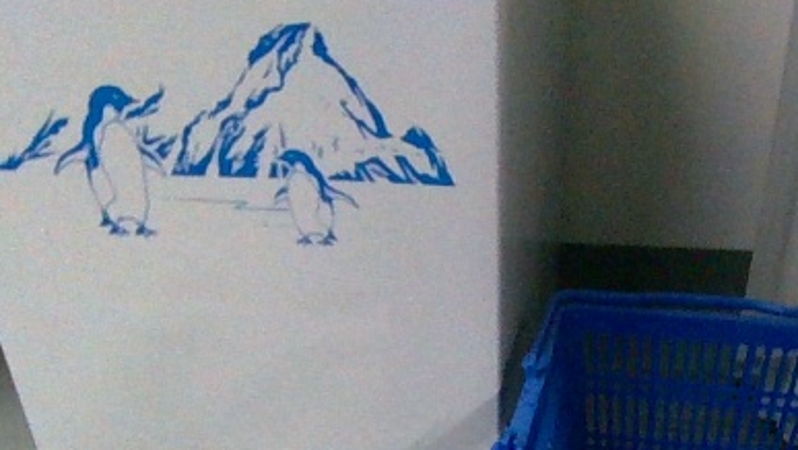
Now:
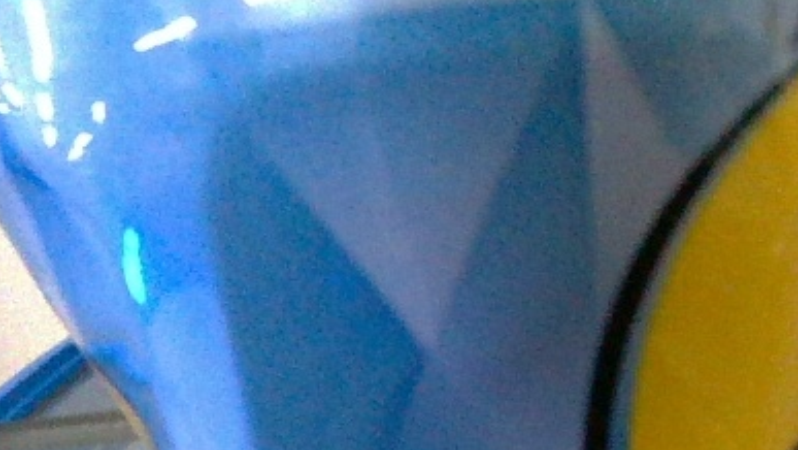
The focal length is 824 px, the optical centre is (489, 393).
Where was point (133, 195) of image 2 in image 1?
out of view
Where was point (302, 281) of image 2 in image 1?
out of view
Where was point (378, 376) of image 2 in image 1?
out of view
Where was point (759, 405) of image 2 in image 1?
out of view
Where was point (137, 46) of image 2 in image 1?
out of view
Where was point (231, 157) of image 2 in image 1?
out of view
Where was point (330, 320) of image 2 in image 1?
out of view
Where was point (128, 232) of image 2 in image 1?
out of view
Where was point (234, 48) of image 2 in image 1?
out of view
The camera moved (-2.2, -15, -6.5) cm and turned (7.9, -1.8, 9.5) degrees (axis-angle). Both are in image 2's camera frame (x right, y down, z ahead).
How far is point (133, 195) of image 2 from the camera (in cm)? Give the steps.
Match in image 1: out of view, so can't triangulate
Depth by eye: about 6.7 cm
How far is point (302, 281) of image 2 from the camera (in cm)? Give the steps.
Match in image 1: out of view, so can't triangulate
Depth by eye: about 6.4 cm
